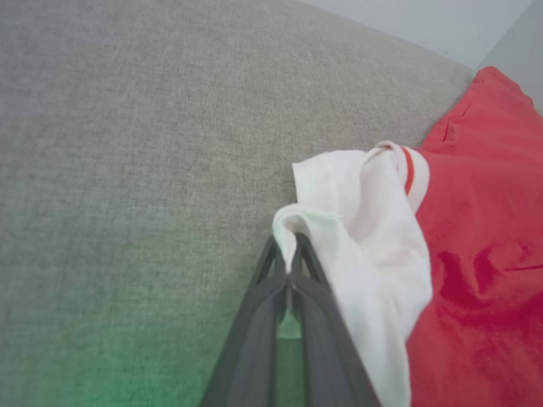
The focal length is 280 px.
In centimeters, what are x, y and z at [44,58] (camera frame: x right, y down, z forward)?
(-10.1, -6.4, 12.3)

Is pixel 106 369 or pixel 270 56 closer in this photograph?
pixel 106 369

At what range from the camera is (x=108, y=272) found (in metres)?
0.091

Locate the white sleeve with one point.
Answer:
(360, 225)

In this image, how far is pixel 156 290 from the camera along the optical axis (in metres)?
0.092

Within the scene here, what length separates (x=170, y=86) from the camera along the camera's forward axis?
0.131 metres

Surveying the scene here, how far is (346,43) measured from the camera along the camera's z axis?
192 mm

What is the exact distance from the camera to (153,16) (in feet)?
0.512

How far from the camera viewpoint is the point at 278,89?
0.147 metres

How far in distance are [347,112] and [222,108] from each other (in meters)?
0.070

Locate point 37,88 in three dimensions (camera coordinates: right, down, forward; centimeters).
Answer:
(-9.6, -4.7, 11.5)

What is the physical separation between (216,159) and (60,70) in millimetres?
80

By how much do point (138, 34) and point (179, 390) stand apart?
16.1cm

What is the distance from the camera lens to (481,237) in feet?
0.422

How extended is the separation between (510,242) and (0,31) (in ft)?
0.881

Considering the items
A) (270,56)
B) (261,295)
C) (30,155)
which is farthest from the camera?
(270,56)

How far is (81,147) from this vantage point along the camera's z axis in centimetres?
10.7

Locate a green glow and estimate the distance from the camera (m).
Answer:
(116, 362), 0.083 m

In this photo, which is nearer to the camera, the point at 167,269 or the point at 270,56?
the point at 167,269
